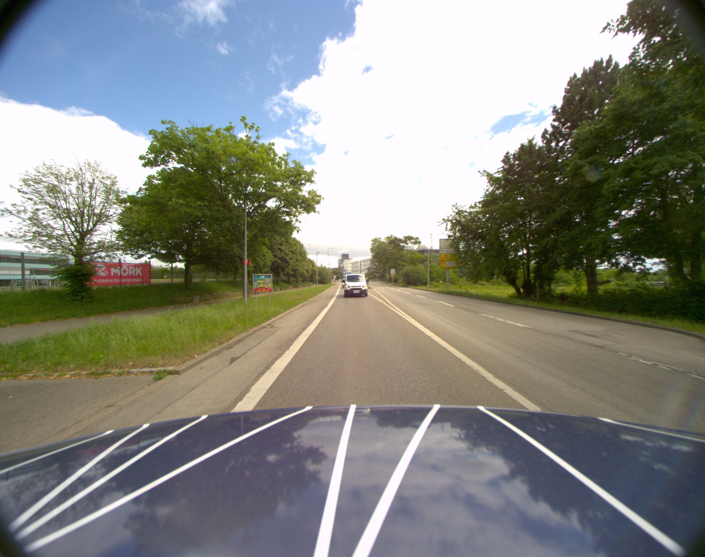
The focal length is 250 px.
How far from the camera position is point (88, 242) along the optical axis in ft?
38.4

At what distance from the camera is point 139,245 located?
17948 mm

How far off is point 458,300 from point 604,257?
8024 millimetres

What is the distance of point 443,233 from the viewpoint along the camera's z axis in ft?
83.4

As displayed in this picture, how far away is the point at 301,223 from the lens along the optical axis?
51.7 feet

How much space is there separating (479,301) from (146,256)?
2575 cm

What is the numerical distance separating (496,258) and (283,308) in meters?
21.8

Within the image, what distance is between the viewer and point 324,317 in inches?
435

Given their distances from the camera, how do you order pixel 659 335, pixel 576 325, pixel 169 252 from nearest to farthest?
pixel 659 335, pixel 576 325, pixel 169 252

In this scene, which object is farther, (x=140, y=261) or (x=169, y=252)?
(x=169, y=252)

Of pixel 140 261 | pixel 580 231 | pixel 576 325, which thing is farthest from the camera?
pixel 140 261

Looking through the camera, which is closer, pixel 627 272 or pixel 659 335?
pixel 659 335

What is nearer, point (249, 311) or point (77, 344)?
point (77, 344)

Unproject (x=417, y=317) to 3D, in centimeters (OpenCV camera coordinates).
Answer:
(261, 148, 1014)

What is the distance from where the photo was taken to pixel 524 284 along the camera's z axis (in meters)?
22.8

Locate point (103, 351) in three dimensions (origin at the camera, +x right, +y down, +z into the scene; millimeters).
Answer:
(-5148, 1447, 5082)

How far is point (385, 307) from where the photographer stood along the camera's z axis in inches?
541

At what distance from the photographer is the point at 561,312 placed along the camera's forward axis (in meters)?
11.2

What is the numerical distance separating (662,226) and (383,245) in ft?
206

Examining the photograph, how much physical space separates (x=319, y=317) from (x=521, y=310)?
10.1 metres

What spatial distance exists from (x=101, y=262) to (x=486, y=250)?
29.2m

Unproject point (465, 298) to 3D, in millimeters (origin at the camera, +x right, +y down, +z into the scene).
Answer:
(9093, 1389, 20104)

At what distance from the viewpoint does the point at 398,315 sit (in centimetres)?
1072
